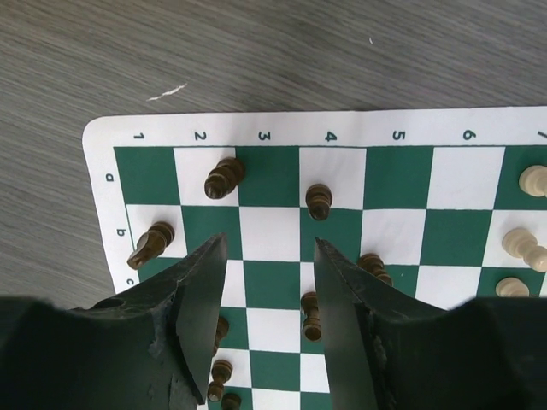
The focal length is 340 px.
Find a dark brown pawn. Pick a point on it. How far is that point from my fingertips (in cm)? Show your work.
Where the fingertips would meet: at (268, 245), depth ≈ 14.9 cm
Dark brown pawn: at (223, 179), depth ≈ 16.4 cm
Ahead = object depth - fingertip depth = 16.4 - 14.9 = 1.5 cm
Right of the fingertips ≈ -2.2 cm
Down from the fingertips ≈ -3.0 cm
Distance = sqrt(ahead^2 + right^2 + down^2) = sqrt(1.5^2 + (-2.2)^2 + (-3.0)^2) = 4.0 cm
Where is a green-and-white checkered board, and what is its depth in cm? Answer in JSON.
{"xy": [422, 181], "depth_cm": 18.8}
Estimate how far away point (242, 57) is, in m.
0.177
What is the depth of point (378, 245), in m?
0.203
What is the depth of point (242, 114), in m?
0.186
